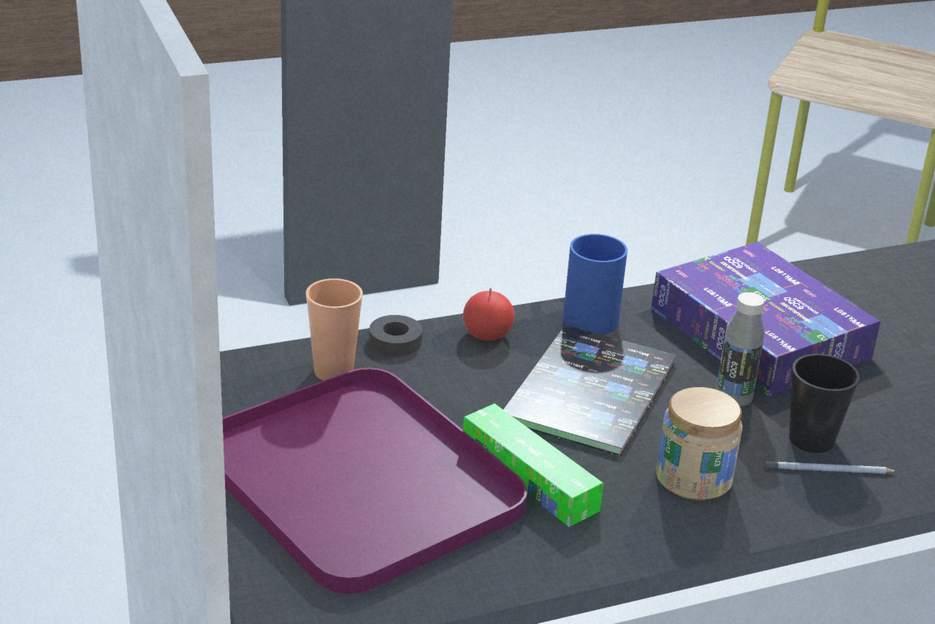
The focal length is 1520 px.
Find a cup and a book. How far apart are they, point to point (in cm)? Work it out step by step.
Cup: at (819, 400), depth: about 170.2 cm
Book: at (591, 389), depth: about 181.4 cm
Gap in the image plane: about 24.7 cm
Depth gap = 181.4 - 170.2 = 11.2 cm
Total distance = sqrt(gap in the image plane^2 + depth gap^2) = sqrt(24.7^2 + 11.2^2) = 27.1 cm
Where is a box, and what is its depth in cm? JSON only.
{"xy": [785, 313], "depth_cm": 189.9}
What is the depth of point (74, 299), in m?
3.472
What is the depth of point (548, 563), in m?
1.562
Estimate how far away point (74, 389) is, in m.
3.172
